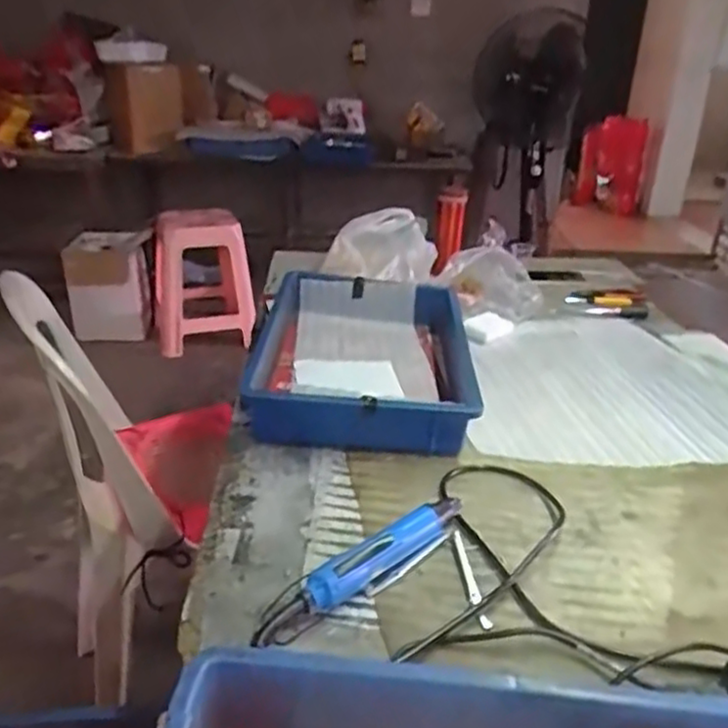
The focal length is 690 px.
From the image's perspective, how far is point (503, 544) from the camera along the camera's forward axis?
27.90 inches

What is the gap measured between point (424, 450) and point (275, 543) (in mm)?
249

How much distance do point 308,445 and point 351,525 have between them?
0.517 feet

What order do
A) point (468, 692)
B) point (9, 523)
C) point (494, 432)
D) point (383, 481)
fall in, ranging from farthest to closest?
point (9, 523) → point (494, 432) → point (383, 481) → point (468, 692)

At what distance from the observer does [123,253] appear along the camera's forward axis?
2.727 m

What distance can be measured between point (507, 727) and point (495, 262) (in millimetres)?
979

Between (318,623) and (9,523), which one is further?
(9,523)

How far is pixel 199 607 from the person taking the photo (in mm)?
609

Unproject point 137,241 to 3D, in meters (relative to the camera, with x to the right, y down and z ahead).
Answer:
(-0.891, -0.483, 2.729)

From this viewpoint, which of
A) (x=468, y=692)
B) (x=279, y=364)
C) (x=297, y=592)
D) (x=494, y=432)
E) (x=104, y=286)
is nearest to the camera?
(x=468, y=692)

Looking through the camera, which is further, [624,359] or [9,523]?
[9,523]

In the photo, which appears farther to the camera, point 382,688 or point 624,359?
point 624,359

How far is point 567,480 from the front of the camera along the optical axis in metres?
0.825

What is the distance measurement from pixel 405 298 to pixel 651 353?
0.413 metres

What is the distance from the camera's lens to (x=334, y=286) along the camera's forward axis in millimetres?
1203

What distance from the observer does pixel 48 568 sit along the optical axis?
1552 millimetres

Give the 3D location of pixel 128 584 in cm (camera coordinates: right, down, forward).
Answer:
(-36.1, 33.8, 106.4)

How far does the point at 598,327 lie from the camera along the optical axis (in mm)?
1246

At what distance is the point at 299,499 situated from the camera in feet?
2.493

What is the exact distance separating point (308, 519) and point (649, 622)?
0.338 m

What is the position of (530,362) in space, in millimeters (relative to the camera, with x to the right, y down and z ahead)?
(270, -2, 1122)

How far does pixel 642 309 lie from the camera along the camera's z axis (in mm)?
1362

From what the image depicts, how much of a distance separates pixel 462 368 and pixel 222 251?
6.634 feet
